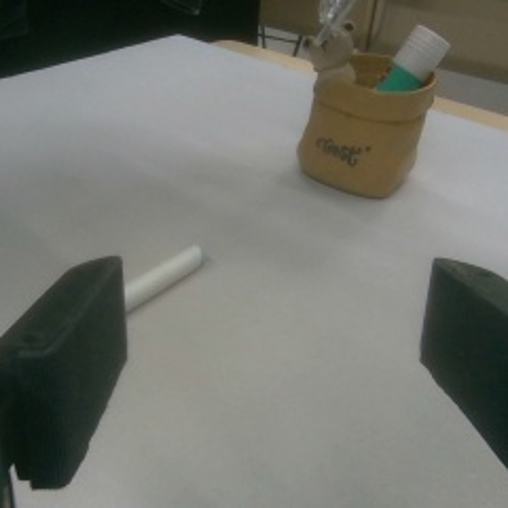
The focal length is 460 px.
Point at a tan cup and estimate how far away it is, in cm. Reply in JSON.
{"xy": [365, 121], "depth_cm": 29.1}
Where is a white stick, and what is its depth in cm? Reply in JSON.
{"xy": [144, 288], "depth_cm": 24.0}
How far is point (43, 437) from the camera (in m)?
0.067
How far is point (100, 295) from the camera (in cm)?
8.4
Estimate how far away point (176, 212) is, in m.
0.309
